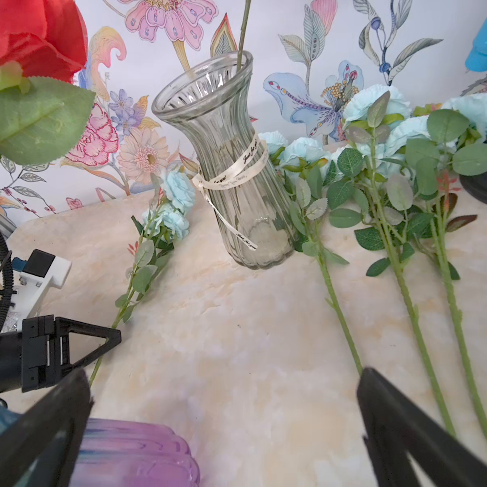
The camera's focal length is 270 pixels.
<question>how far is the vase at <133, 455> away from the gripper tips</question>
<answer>Estimated at 5.6 inches.</answer>
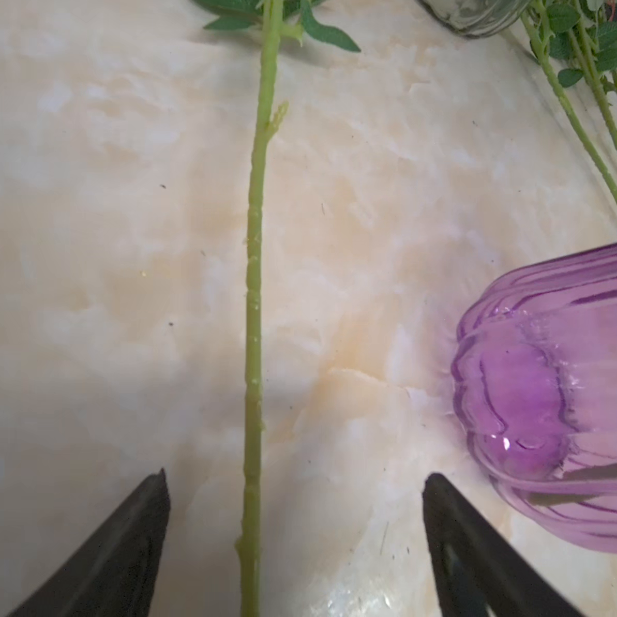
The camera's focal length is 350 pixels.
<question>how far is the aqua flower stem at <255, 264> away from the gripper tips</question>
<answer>Estimated at 3.0 inches.</answer>
